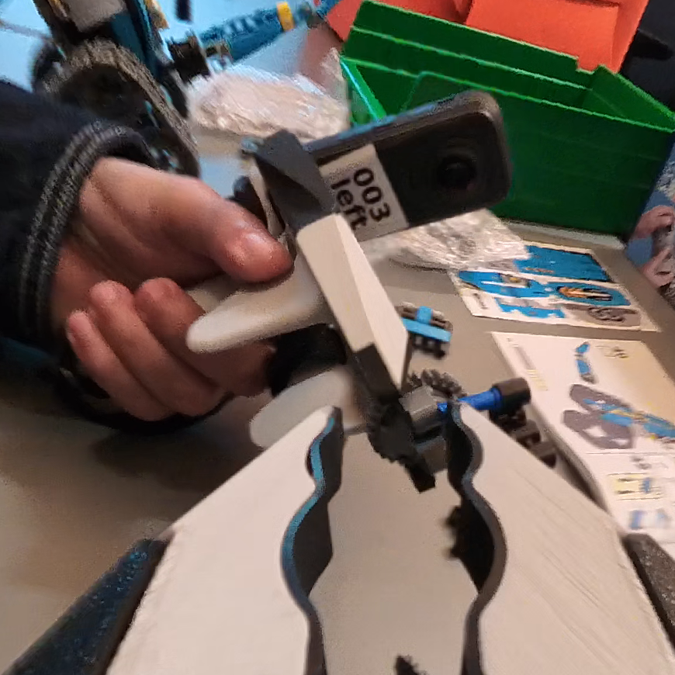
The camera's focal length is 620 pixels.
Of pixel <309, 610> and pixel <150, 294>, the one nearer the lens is pixel <309, 610>.
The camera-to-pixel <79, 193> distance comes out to 0.266 metres.
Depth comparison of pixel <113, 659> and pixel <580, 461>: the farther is pixel <580, 461>.
